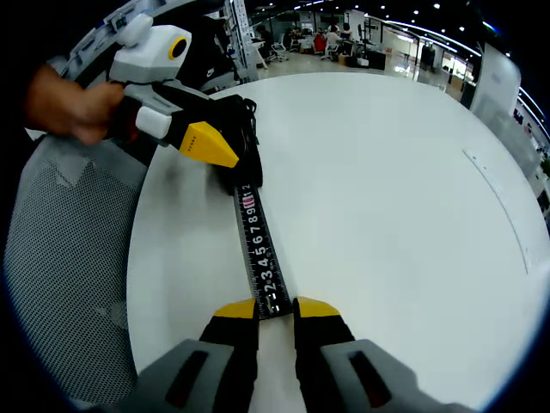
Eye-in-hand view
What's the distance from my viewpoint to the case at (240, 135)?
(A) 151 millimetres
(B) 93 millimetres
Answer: A
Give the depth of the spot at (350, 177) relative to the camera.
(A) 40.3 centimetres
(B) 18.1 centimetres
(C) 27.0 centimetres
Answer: B
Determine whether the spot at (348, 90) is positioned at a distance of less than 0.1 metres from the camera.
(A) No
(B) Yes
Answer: A
